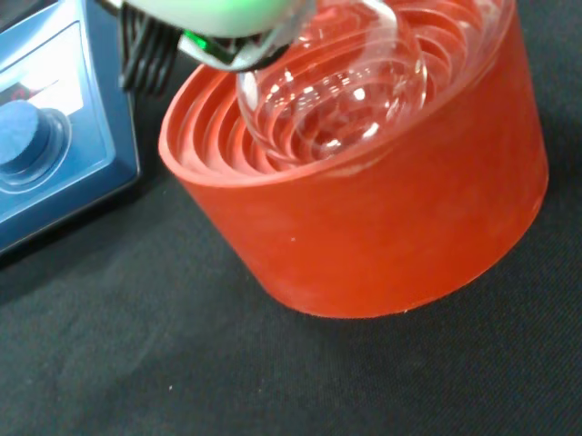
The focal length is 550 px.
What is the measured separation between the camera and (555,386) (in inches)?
4.35

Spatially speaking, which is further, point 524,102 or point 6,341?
point 6,341

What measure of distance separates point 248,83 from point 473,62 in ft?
0.189

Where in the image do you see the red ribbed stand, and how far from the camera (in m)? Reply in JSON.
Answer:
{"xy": [381, 209], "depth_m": 0.115}

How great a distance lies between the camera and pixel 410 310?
0.137 m

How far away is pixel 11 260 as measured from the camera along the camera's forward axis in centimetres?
24.6

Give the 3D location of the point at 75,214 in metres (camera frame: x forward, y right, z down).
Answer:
(0.234, -0.091, -0.002)

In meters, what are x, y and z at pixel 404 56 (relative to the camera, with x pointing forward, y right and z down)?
(0.136, 0.027, -0.040)

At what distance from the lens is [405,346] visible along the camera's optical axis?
13.1cm

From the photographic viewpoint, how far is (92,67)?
0.798ft

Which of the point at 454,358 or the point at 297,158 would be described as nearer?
the point at 454,358

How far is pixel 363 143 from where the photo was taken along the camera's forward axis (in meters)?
0.107

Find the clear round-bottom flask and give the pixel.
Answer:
[331,85]

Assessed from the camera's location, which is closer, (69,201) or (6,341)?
(6,341)

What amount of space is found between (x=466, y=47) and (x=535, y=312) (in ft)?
0.208

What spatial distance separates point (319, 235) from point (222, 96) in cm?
6.9

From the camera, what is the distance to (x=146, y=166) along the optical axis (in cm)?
25.2

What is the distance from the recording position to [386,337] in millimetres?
135

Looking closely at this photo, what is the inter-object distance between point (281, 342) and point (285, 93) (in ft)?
0.216
